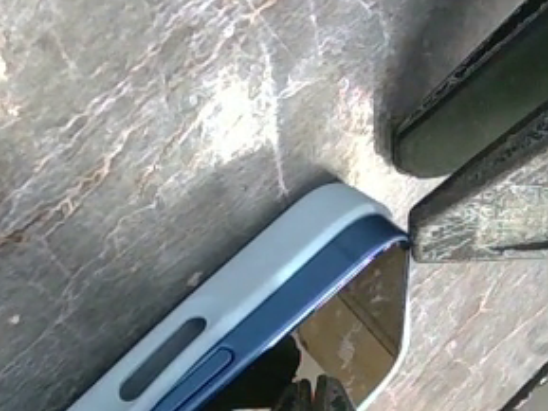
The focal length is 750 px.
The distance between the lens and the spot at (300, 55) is 4.9 in.
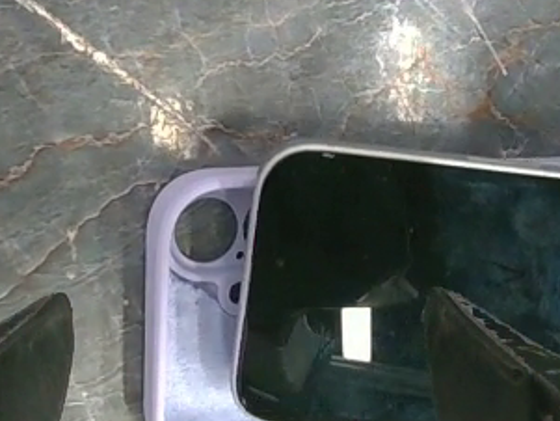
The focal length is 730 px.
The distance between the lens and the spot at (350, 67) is 7.4 in.
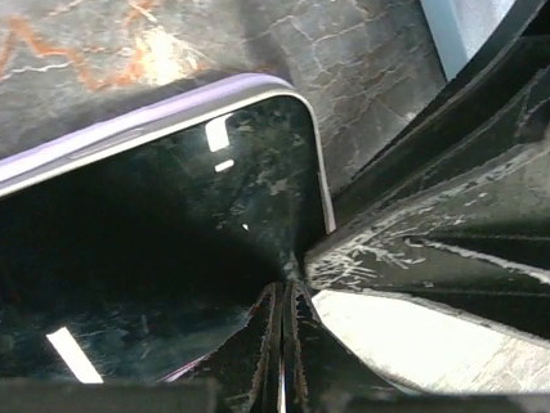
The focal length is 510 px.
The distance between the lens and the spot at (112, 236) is 4.7 in.
